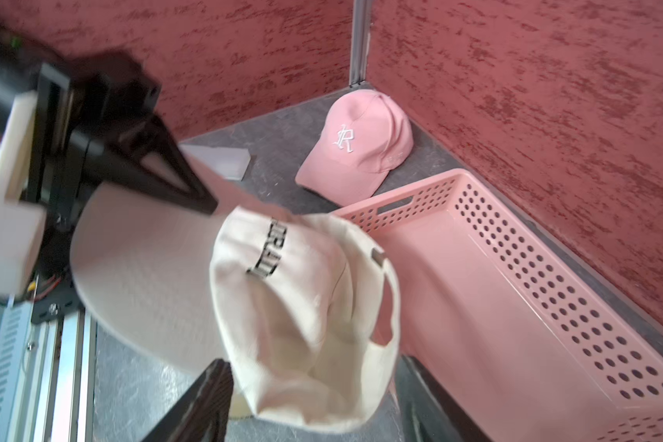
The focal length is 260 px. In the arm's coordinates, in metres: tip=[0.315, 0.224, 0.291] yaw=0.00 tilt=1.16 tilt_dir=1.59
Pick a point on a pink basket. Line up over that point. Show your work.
Pink basket: at (548, 278)
Going straight down, the gripper lands at: (317, 412)
Error right in the image ≈ 0.297 m
Error up in the image ≈ 0.146 m
Image right, in the arm's axes = (cos(yaw), sin(yaw)) = (cos(0.00), sin(0.00)) = (1.000, 0.000)
Image up, in the arm's axes = (-sin(yaw), cos(yaw)) = (0.000, 1.000)
Move = error right * image right + error up * image up = 0.297 * (1.000, 0.000) + 0.146 * (0.000, 1.000) = (0.297, 0.146) m
Goal = tip + move = (0.315, 0.224) + (0.297, 0.146) = (0.612, 0.370) m
Distance to move = sqrt(0.297^2 + 0.146^2) = 0.331 m
Lined up already (within 0.02 m)? 0.331 >= 0.02, so no
